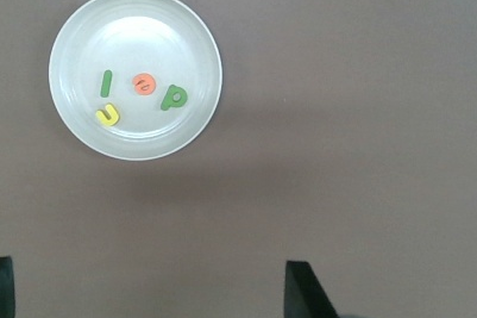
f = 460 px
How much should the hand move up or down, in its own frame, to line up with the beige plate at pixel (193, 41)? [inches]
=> up 3.4 in
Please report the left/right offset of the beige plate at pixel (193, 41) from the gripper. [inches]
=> right 1.0 in
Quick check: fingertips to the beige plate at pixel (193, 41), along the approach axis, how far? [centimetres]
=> about 38.8 cm
